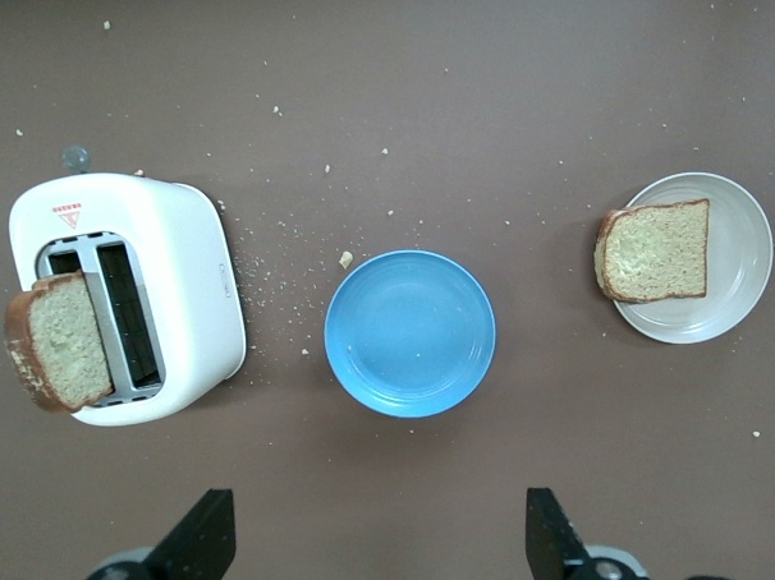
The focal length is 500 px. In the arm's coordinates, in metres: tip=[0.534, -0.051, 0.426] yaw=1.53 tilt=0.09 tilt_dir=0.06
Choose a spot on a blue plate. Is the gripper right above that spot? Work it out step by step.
Blue plate: at (411, 320)
Going straight down, the gripper lands at: (401, 301)
Gap right in the image ≈ 0.011 m
Gap up in the image ≈ -0.023 m
Image right, in the arm's axes = (cos(yaw), sin(yaw)) = (cos(1.53), sin(1.53)) = (0.041, 0.999)
Image up, in the arm's axes = (-sin(yaw), cos(yaw)) = (-0.999, 0.041)
Move = gap right × image right + gap up × image up = 0.011 × (0.041, 0.999) + (-0.023) × (-0.999, 0.041) = (0.023, 0.010) m
Goal = tip + move = (0.534, -0.051) + (0.023, 0.010) = (0.557, -0.041) m
Length of the move = √(0.023² + 0.010²) = 0.025 m
Lined up (within 0.02 m)? 0.025 ≥ 0.02, so no
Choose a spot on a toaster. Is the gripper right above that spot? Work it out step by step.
Toaster: at (146, 242)
Going straight down, the gripper lands at: (401, 301)
Gap right in the image ≈ -0.212 m
Gap up in the image ≈ 0.078 m
Image right, in the arm's axes = (cos(yaw), sin(yaw)) = (cos(1.53), sin(1.53)) = (0.041, 0.999)
Image up, in the arm's axes = (-sin(yaw), cos(yaw)) = (-0.999, 0.041)
Move = gap right × image right + gap up × image up = -0.212 × (0.041, 0.999) + 0.078 × (-0.999, 0.041) = (-0.087, -0.209) m
Goal = tip + move = (0.534, -0.051) + (-0.087, -0.209) = (0.447, -0.260) m
Length of the move = √((-0.087)² + (-0.209)²) = 0.226 m
Lined up (within 0.02 m)? 0.226 ≥ 0.02, so no
